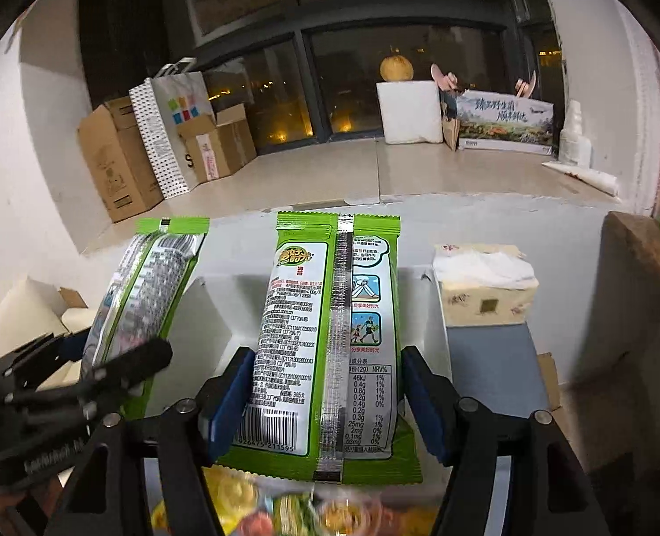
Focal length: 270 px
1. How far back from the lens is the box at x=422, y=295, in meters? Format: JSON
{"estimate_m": 0.274}
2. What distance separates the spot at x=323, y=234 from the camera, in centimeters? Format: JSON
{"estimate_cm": 15.1}
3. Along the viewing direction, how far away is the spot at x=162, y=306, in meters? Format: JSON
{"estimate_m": 0.132}
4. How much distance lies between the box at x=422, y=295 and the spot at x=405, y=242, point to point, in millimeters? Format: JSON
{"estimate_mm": 163}
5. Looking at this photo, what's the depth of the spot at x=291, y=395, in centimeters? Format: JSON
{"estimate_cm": 9.1}
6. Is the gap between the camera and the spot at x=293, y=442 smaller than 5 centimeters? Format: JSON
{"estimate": false}
